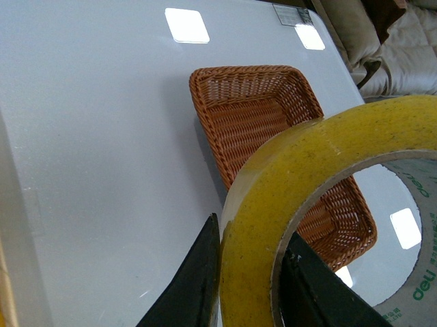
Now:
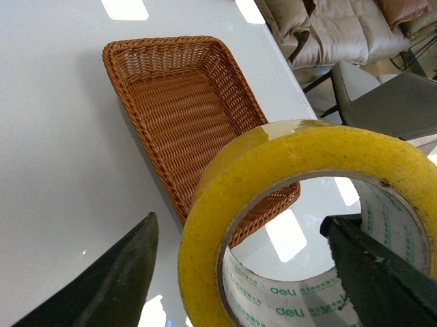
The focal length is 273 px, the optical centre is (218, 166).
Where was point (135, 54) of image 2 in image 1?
[217, 80]
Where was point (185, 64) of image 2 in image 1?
[261, 92]
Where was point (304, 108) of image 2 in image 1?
hidden
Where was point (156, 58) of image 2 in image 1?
[235, 86]
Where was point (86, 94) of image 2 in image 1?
[167, 116]
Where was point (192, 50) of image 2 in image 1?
[270, 78]
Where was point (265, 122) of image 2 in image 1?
hidden
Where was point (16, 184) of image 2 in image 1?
[100, 199]
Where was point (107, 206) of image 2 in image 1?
[178, 229]
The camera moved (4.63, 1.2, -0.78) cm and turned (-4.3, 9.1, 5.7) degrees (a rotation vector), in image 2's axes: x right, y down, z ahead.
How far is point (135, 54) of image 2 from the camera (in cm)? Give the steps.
In image 1: (217, 80)
Lens distortion: small
Without the rotation = (217, 80) rotated by (4.3, -9.1, -5.7) degrees = (163, 58)
Parallax in x = 163 - 135 = 28 px
Pixels from centre = 163 - 218 = -55 px
Depth = (focal length * move right - pixels from centre * move ahead) / parallax = (273 * 4.63 - (-55) * (-0.78)) / 28 = (1263.99 - 42.9) / 28 = 1221.09 / 28 = 43.6 cm
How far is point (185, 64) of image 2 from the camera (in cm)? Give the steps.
In image 1: (261, 92)
Lens distortion: small
Without the rotation = (261, 92) rotated by (4.3, -9.1, -5.7) degrees = (209, 69)
Parallax in x = 209 - 185 = 24 px
Pixels from centre = 209 - 218 = -9 px
Depth = (focal length * move right - pixels from centre * move ahead) / parallax = (273 * 4.63 - (-9) * (-0.78)) / 24 = (1263.99 - 7.02) / 24 = 1256.97 / 24 = 52.4 cm
